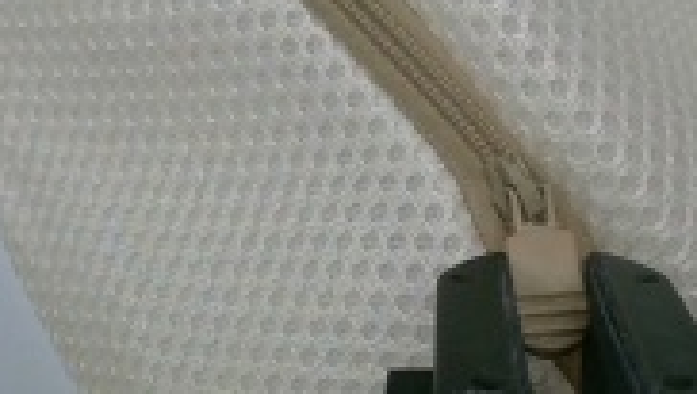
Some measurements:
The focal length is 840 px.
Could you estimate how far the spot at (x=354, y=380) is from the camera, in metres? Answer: 0.101 metres
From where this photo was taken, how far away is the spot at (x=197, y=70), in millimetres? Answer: 122 millimetres
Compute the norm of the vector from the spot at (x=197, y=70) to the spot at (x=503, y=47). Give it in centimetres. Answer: 4.3 centimetres
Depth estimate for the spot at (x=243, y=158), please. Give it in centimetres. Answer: 11.7 centimetres
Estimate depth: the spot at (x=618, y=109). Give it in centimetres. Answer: 10.5 centimetres
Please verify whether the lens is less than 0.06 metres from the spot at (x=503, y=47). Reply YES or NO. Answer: NO
